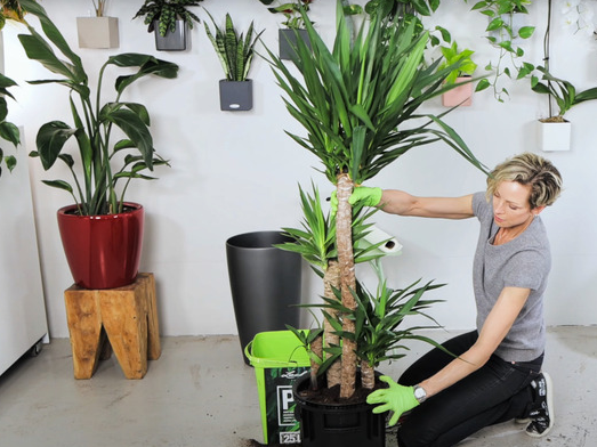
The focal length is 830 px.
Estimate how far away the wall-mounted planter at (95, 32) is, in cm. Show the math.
Opposite edges: (76, 32), (118, 32)
Actual size ≈ 16.7 cm
Apparent size = 118 - 76 = 42 px
Depth = focal length * actual size / apparent size = 830 * 16.7 / 42 = 330.0 cm
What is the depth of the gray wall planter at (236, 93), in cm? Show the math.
Opposite edges: (219, 95), (253, 95)
Actual size ≈ 14.0 cm
Apparent size = 253 - 219 = 34 px
Depth = focal length * actual size / apparent size = 830 * 14.0 / 34 = 341.8 cm
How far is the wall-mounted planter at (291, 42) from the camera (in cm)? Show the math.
Opposite edges: (290, 28), (290, 61)
Actual size ≈ 13.3 cm
Apparent size = 61 - 28 = 33 px
Depth = focal length * actual size / apparent size = 830 * 13.3 / 33 = 334.5 cm
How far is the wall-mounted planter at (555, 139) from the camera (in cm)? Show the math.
Opposite edges: (539, 136), (571, 136)
Actual size ≈ 13.9 cm
Apparent size = 571 - 539 = 32 px
Depth = focal length * actual size / apparent size = 830 * 13.9 / 32 = 360.5 cm
